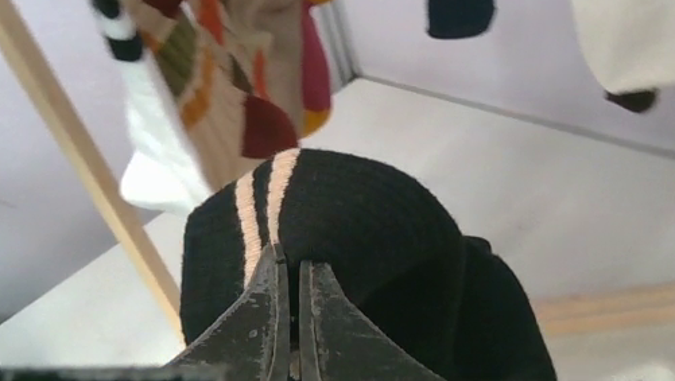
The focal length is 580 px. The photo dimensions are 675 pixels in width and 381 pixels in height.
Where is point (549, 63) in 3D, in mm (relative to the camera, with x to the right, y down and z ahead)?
(265, -160, 749)

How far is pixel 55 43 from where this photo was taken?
74.2 cm

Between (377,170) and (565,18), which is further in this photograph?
(565,18)

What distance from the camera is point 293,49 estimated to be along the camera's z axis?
47.4 centimetres

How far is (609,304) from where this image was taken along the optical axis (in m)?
0.524

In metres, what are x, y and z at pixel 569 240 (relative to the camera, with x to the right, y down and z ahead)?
(0.237, 0.051, 0.611)

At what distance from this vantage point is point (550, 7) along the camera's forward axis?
2.311ft

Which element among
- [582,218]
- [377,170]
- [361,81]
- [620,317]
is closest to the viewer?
[377,170]

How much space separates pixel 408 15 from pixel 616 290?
0.530m

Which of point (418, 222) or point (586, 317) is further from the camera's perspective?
point (586, 317)

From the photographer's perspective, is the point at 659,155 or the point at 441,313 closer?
the point at 441,313

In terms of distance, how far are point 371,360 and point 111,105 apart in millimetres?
820

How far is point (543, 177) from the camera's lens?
696 millimetres

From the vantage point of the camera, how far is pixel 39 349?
27.10 inches

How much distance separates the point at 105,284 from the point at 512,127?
58.1 cm

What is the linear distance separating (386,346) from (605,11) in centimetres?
41.4

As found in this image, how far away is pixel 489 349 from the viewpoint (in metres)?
0.171

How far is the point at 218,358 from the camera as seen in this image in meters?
0.080

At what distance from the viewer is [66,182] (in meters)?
0.812

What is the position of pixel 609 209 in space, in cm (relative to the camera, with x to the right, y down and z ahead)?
(28.6, 2.0, 63.0)

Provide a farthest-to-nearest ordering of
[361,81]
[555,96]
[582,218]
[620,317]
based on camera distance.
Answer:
[361,81] > [555,96] > [582,218] > [620,317]

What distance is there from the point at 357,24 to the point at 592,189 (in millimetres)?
510

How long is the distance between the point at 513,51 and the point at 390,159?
0.215 metres
